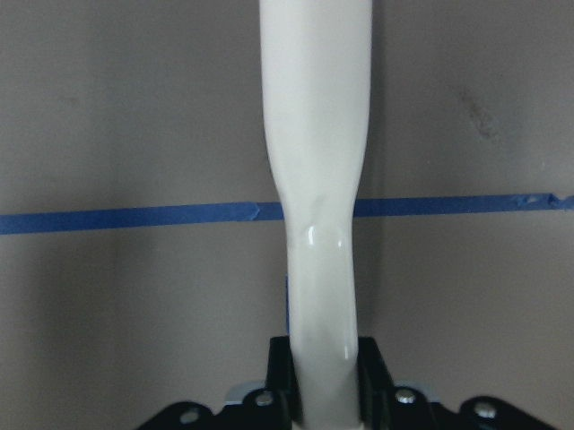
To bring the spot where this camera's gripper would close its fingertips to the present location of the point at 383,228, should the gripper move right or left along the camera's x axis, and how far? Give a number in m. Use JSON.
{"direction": "right", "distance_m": 0.040}

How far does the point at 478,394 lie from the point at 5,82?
312 mm

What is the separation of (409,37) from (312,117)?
0.110 metres

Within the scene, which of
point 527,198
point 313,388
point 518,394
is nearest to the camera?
point 313,388

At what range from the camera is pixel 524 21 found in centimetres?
22.2

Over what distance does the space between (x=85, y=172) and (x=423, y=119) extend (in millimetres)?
177

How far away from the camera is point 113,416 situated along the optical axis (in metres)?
0.230

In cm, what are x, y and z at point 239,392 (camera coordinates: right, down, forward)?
(-2.6, 9.4, 22.1)

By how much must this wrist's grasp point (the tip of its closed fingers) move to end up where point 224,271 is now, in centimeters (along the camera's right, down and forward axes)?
(-4.7, -2.8, 6.4)

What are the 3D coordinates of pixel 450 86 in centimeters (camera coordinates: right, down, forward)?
(8.6, -7.0, 22.3)

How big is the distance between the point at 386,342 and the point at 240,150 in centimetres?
13.9

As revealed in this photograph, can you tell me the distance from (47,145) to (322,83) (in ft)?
0.468

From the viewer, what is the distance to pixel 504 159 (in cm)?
23.4

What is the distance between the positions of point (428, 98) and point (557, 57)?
0.255 feet

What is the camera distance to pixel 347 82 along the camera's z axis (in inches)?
5.56

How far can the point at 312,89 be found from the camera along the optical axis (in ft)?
0.460

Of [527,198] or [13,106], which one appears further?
[527,198]

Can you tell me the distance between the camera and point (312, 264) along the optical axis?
0.142 meters

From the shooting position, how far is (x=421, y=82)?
22.0 cm

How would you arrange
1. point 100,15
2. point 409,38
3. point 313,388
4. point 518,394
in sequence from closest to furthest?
1. point 313,388
2. point 100,15
3. point 409,38
4. point 518,394

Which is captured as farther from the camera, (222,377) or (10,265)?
(222,377)

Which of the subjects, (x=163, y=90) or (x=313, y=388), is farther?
(x=163, y=90)

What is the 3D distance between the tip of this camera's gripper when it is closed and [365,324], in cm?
8.6

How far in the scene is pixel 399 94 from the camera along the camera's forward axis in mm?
220

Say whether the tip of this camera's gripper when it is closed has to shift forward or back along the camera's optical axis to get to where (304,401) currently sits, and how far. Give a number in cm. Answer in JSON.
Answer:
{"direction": "back", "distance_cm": 2.1}

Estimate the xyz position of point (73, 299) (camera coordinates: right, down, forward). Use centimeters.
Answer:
(-11.2, 4.3, 21.6)

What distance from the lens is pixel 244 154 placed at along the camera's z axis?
0.214 meters
